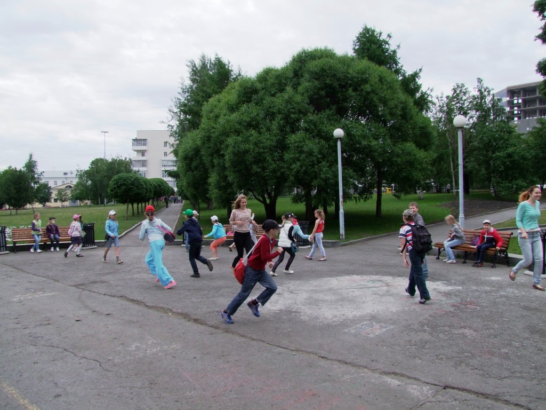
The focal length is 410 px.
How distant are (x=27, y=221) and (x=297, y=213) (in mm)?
24526

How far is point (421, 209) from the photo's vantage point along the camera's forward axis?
3206cm

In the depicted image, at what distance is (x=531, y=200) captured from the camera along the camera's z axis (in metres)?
7.60

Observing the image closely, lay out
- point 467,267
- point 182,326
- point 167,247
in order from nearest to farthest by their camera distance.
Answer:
point 182,326 → point 467,267 → point 167,247

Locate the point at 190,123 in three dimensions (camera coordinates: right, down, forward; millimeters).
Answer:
(-7477, -7428, 37344)

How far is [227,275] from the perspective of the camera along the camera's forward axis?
33.9 ft

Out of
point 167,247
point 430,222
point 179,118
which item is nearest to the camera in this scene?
point 167,247

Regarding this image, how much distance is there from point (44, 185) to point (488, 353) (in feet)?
270

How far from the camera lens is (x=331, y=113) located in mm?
20984

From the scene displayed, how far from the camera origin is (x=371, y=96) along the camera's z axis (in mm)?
20906

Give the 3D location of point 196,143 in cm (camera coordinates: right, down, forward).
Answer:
(-507, -405, 2728)

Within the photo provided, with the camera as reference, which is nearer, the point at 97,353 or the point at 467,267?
the point at 97,353

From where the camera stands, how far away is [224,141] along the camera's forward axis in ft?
75.8

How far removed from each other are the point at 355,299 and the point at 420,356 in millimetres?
2708

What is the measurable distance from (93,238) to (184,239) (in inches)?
181

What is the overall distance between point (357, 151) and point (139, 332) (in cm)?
1644

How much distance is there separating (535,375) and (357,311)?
280 cm

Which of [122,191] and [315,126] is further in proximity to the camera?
[122,191]

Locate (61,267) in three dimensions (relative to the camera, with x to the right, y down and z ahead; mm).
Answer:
(-6379, 1885, 12383)

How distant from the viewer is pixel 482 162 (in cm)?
3744

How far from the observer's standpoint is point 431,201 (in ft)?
134

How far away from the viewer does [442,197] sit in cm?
4716
